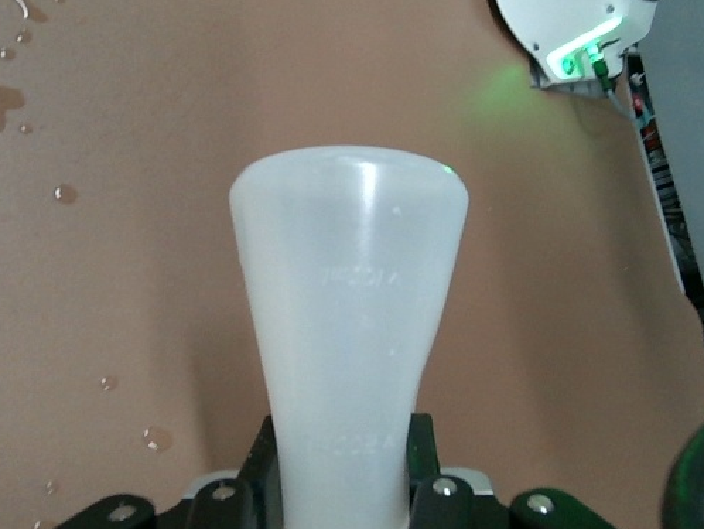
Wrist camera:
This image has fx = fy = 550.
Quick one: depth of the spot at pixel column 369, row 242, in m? 0.120 meters
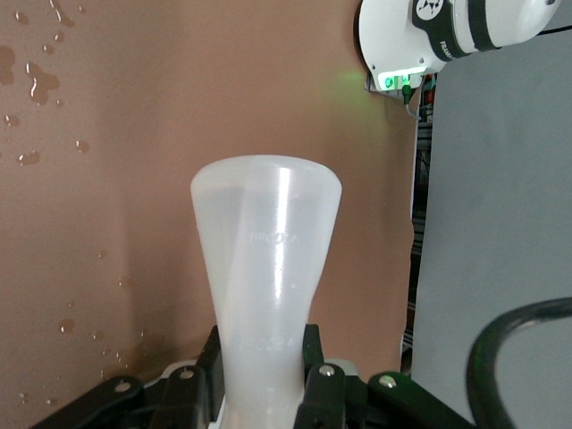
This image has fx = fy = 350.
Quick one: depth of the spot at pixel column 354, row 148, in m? 0.594 meters
